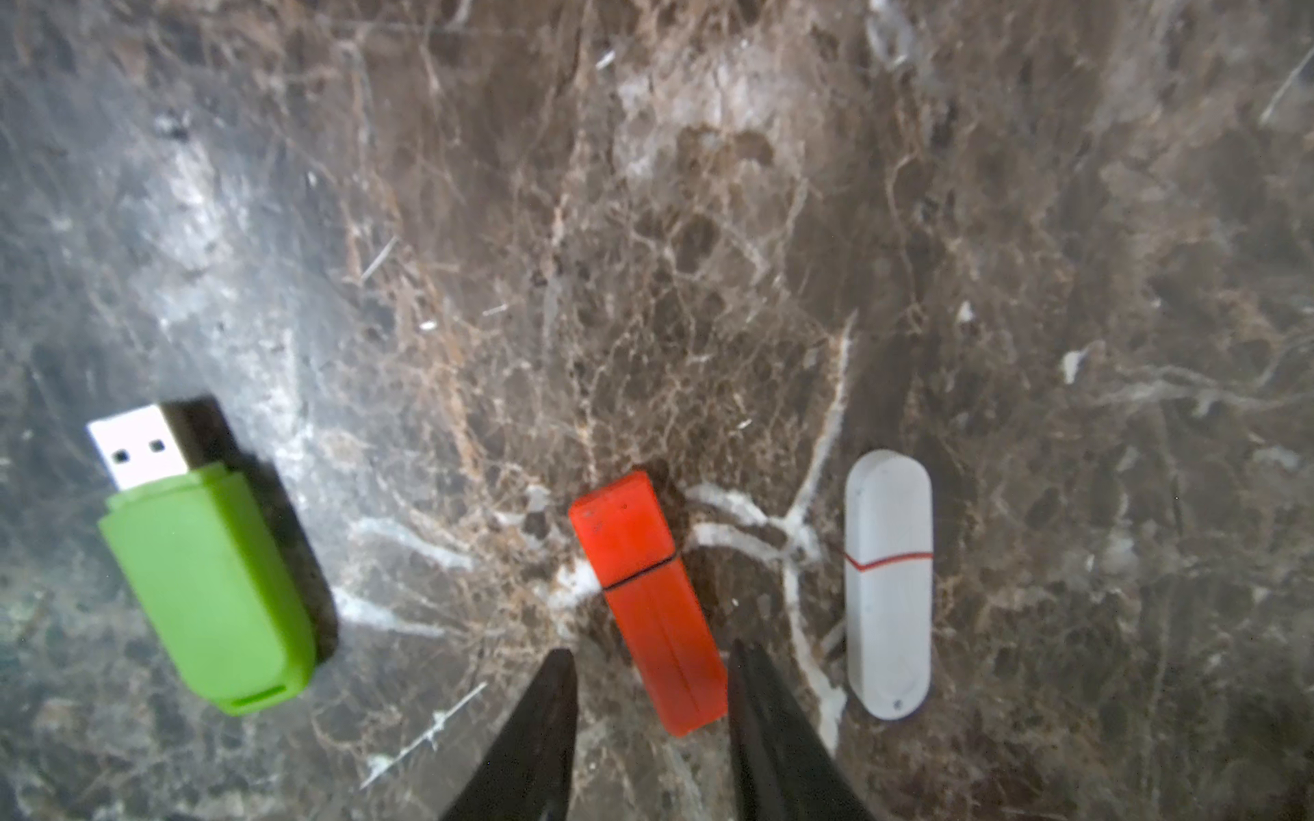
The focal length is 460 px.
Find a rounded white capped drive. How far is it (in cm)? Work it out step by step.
Pixel: (889, 583)
Endpoints: (889, 450), (889, 720)
Apparent size = 720 - 450 = 270 px
Real size ≈ 6.1 cm
Distance = focal length * real size / apparent size = 460 * 6.1 / 270 = 10.4 cm
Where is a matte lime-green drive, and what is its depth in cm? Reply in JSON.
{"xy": [205, 590], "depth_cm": 8.1}
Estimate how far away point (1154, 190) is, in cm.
10.2
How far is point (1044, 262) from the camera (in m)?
0.102
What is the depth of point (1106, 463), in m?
0.113
